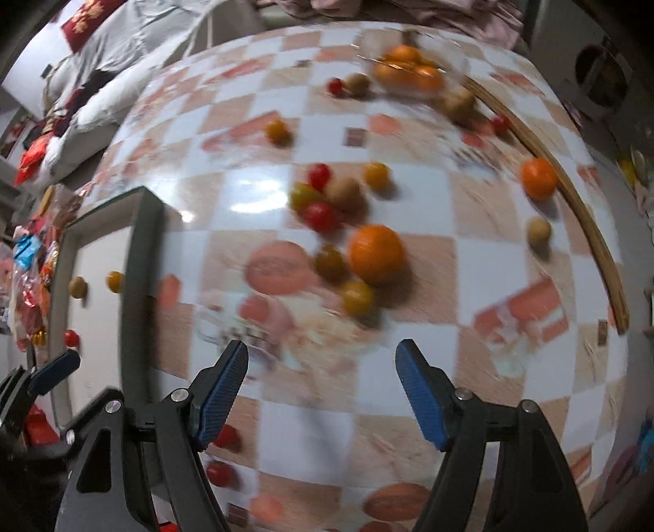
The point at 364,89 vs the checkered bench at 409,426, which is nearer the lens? The checkered bench at 409,426 is in front.
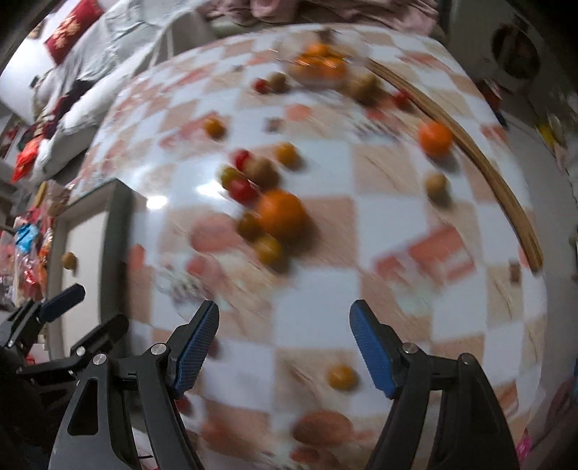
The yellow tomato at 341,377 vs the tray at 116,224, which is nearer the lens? The yellow tomato is in front.
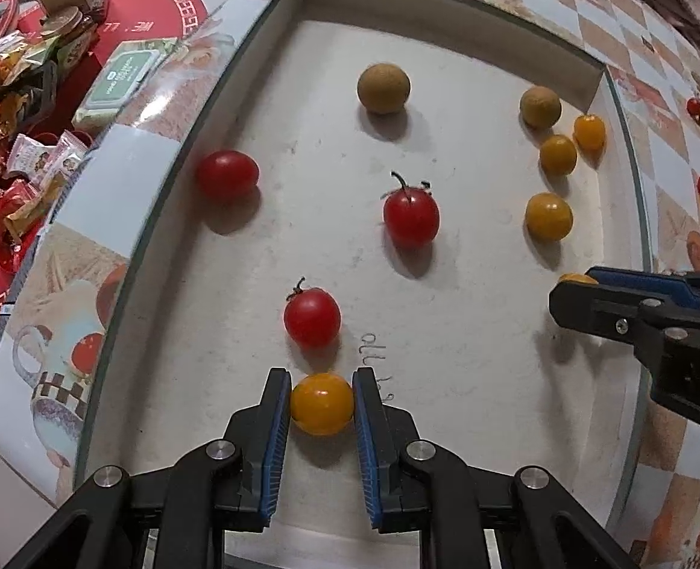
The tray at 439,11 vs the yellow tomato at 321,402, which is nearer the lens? The yellow tomato is in front.
